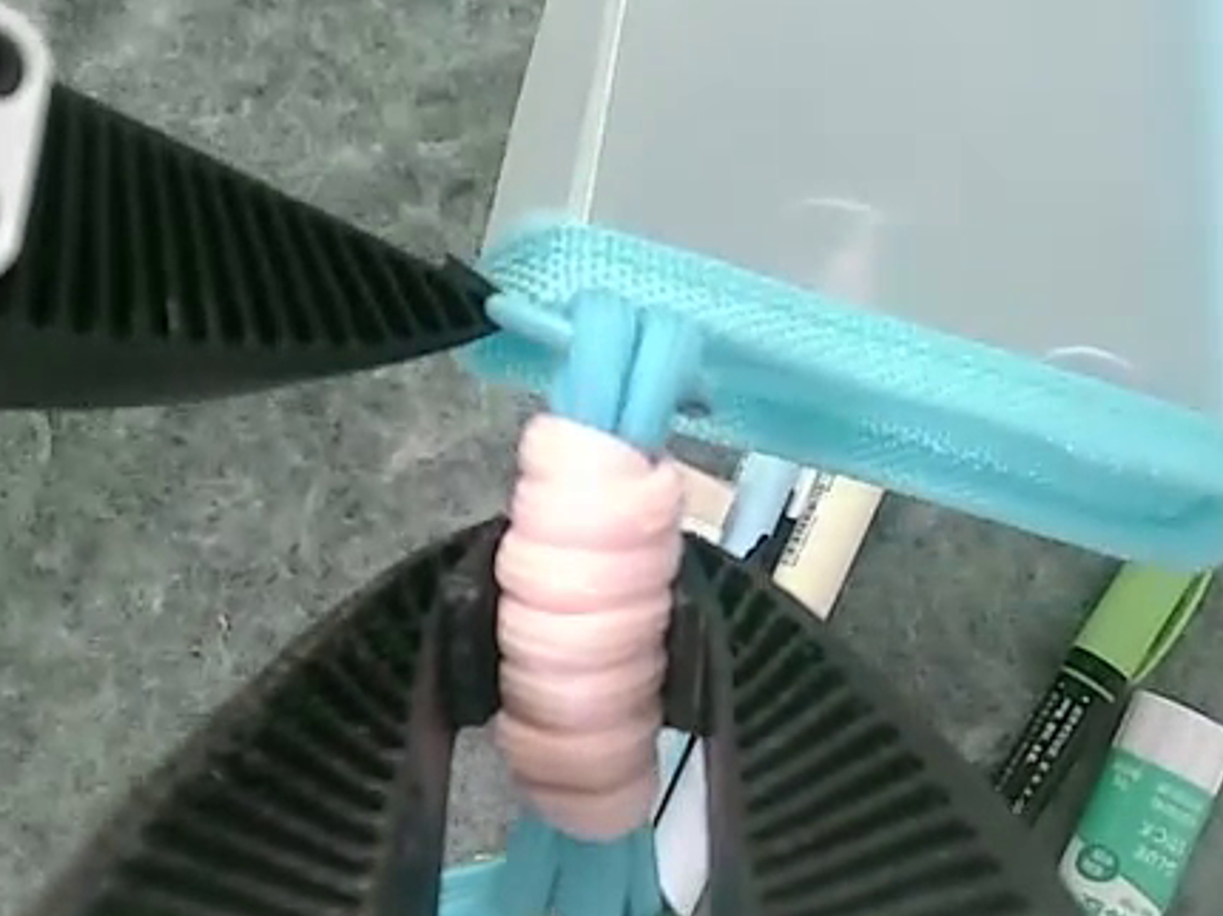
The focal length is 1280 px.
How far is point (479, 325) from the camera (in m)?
0.148
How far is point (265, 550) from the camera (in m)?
0.229
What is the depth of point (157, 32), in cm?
23.7
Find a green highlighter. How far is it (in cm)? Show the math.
Pixel: (1144, 610)
Edges: (1064, 660), (1124, 698)
Size in pixels = √((1124 − 1064)² + (698 − 660)²) = 71 px
True size ≈ 1.3 cm
Depth = focal length × true size ÷ size in pixels = 1280 × 1.3 ÷ 71 = 23.4 cm
